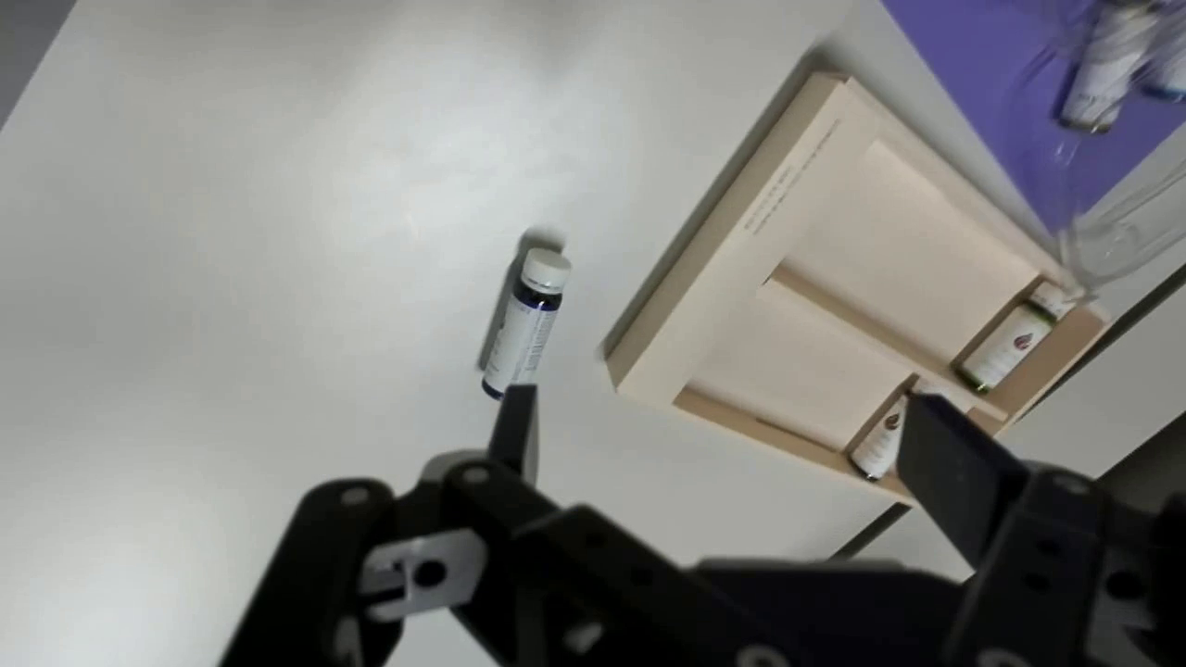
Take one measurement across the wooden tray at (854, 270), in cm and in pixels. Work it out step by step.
True size ≈ 19.0 cm
Edge pixels: (749, 436), (973, 187)
Apparent size = √((973 − 749)² + (436 − 187)²) = 335 px
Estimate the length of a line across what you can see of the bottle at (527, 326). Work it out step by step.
True size ≈ 2.4 cm
Edge pixels: (503, 317), (549, 334)
Apparent size = √((549 − 503)² + (334 − 317)²) = 49 px
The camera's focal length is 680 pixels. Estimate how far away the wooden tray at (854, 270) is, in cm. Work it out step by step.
Distance = focal length × true size / apparent size = 680 × 19.0 / 335 = 38.6 cm
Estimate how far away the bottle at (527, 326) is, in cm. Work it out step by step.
Distance = focal length × true size / apparent size = 680 × 2.4 / 49 = 33.3 cm
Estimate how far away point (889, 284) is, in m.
0.411
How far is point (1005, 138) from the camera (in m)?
0.377
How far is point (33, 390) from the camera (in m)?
0.305
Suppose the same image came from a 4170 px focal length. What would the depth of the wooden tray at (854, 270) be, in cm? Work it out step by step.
Distance = focal length × true size / apparent size = 4170 × 19.0 / 335 = 236.5 cm
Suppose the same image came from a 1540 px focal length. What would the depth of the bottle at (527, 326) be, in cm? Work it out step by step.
Distance = focal length × true size / apparent size = 1540 × 2.4 / 49 = 75.4 cm
